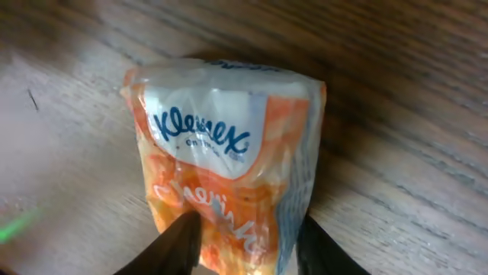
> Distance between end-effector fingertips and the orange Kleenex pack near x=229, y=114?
52 millimetres
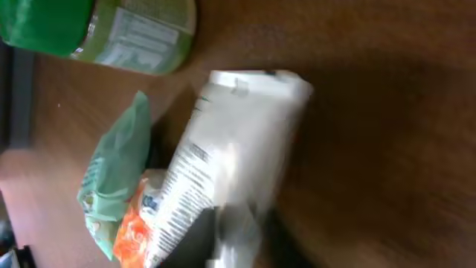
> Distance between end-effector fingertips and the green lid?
114 millimetres
